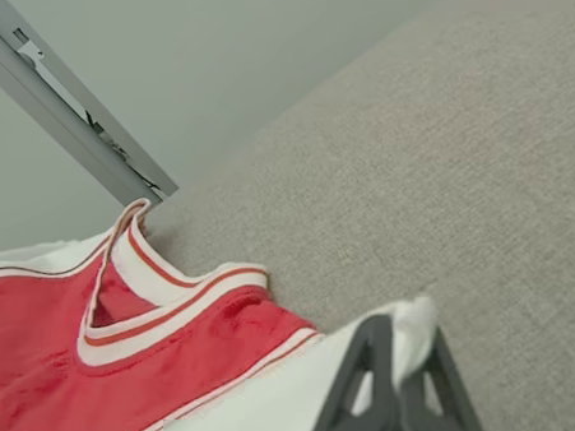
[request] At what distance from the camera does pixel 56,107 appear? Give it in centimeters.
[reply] 74.7 cm
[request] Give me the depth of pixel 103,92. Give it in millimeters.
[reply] 748 mm
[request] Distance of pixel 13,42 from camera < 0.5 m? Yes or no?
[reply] No
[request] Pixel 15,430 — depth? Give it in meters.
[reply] 0.296 m
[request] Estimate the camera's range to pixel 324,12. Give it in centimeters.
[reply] 73.8 cm
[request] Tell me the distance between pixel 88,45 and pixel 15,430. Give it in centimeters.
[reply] 51.9 cm
